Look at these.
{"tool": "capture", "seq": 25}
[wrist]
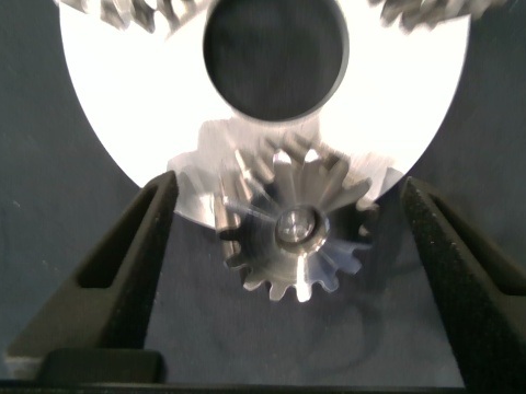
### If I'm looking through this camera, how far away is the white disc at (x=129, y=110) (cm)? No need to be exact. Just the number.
12

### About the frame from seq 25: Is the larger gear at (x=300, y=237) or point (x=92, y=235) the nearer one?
larger gear at (x=300, y=237)

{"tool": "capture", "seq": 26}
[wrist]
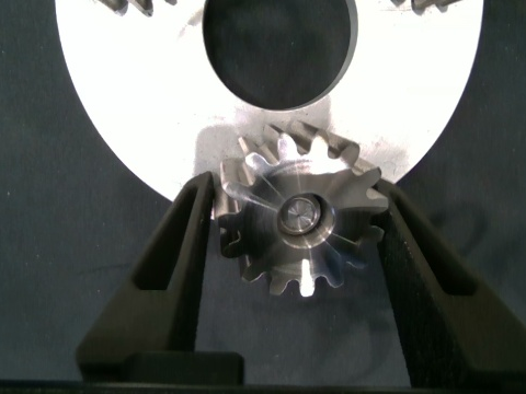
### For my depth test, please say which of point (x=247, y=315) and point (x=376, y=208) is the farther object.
point (x=247, y=315)

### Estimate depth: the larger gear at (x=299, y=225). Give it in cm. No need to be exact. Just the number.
11

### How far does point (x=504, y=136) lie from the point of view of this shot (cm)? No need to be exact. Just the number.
15

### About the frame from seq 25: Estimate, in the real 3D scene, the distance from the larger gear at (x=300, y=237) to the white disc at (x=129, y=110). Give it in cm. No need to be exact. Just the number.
7

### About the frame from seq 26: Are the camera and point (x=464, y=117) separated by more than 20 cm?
Nope.

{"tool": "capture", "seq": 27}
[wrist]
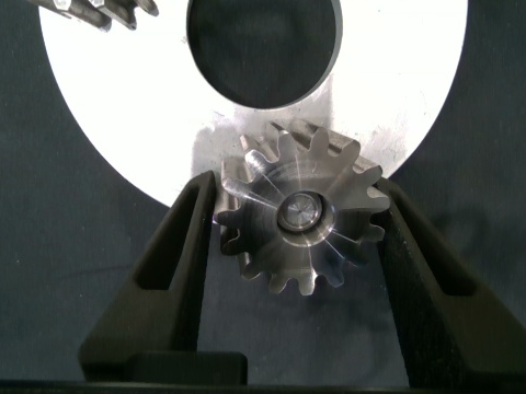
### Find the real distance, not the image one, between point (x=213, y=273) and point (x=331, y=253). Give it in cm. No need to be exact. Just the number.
6

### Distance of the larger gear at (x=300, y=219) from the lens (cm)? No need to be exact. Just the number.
10

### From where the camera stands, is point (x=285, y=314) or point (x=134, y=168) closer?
point (x=134, y=168)

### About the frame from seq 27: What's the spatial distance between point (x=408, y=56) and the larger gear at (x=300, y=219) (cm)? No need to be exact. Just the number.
7

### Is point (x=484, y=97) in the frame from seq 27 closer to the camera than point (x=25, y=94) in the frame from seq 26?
Nope.

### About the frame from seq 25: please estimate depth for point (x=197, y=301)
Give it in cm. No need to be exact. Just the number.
16

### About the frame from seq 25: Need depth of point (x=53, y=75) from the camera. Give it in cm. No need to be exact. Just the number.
12

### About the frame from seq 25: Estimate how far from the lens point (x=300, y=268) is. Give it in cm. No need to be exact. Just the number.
11

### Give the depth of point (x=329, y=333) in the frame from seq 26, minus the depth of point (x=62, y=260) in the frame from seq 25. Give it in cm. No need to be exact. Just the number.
2

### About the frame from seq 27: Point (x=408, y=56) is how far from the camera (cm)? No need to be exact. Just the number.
12

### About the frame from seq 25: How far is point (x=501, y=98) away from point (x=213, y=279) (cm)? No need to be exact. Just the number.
14

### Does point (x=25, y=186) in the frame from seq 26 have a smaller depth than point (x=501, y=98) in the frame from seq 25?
Yep.

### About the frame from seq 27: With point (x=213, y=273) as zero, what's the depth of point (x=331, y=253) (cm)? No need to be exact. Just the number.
-4

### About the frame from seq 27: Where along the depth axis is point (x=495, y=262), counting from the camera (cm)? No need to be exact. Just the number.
16

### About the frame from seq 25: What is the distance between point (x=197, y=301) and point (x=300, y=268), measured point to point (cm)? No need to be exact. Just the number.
7

